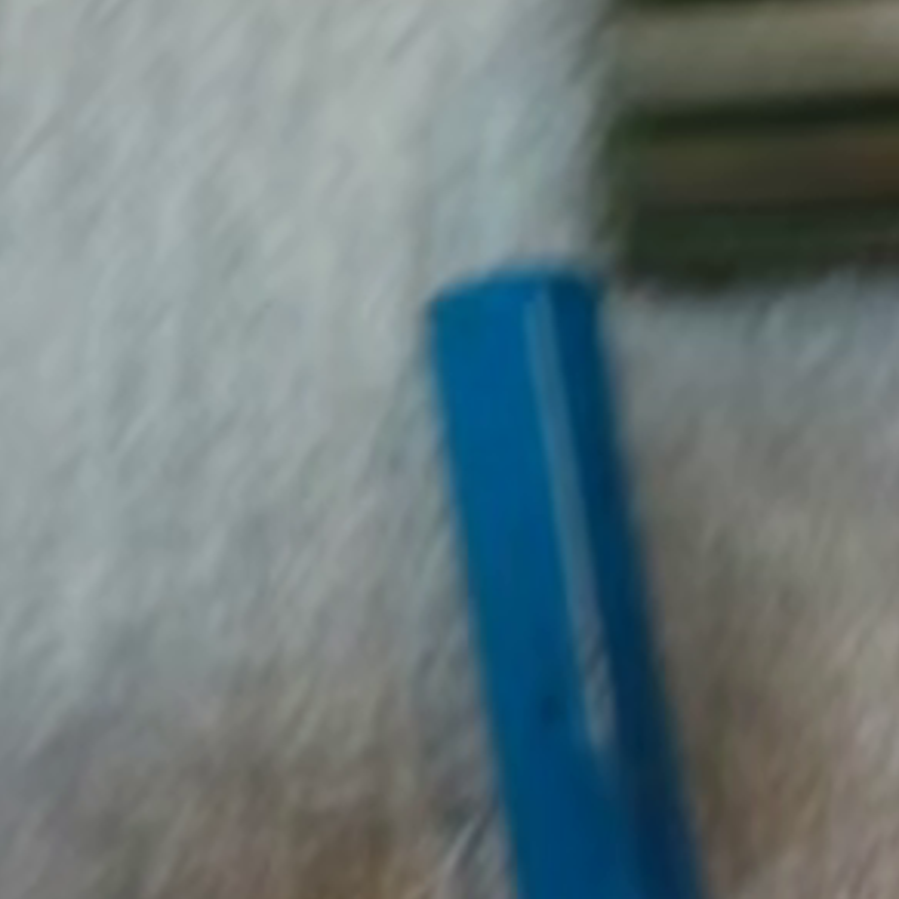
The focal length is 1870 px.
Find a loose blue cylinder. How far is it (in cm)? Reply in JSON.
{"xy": [561, 617], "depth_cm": 17.3}
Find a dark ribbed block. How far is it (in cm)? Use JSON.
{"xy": [854, 53], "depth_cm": 16.0}
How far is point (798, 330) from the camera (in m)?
0.192
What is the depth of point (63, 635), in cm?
19.4
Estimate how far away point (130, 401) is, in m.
0.197
